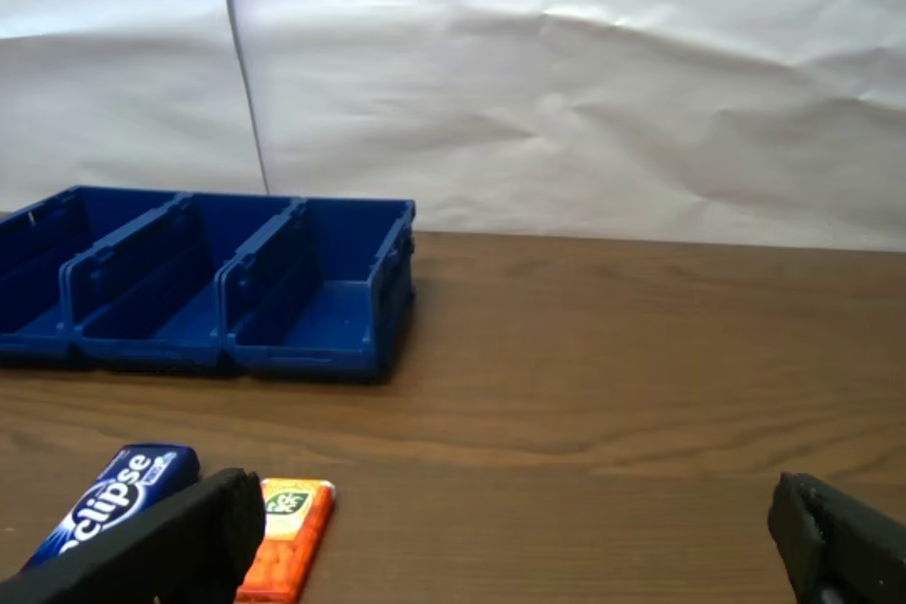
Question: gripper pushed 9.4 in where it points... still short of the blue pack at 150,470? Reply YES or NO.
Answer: NO

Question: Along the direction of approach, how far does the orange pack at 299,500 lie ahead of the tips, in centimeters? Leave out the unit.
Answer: 12.0

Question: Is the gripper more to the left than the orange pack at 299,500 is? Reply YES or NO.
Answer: NO

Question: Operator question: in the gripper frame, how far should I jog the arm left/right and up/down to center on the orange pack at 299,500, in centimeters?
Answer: 11.4 left / 14.1 down

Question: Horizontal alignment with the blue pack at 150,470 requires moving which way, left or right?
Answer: left

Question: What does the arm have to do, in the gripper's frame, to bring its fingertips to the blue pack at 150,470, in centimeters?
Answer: 19.1 left / 12.9 down / 12.7 forward

